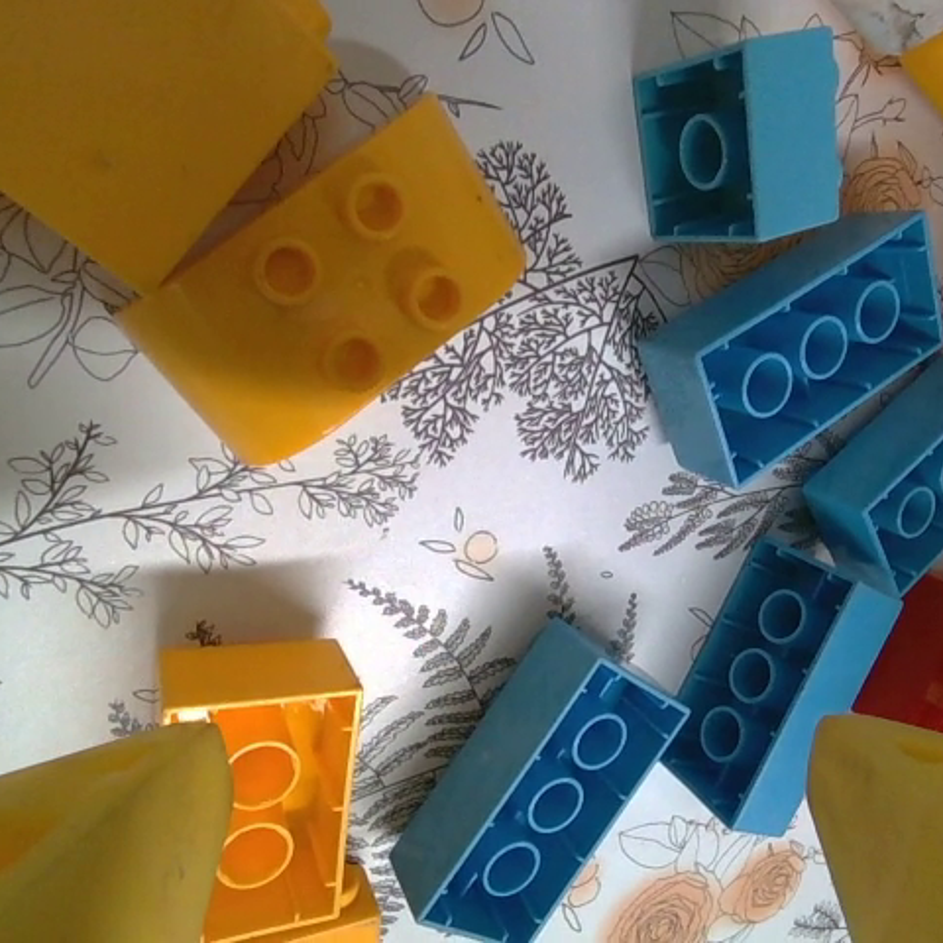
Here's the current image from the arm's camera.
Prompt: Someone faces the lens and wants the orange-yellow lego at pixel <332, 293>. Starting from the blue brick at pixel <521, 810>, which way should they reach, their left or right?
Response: Right

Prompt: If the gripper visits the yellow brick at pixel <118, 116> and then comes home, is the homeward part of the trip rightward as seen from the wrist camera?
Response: Yes

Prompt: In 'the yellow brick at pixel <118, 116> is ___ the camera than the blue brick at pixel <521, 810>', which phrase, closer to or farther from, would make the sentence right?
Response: Closer to

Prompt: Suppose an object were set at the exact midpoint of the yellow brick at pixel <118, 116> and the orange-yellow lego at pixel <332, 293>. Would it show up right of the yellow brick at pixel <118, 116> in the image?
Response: Yes

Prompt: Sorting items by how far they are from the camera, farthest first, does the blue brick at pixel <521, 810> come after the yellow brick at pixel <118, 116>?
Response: No

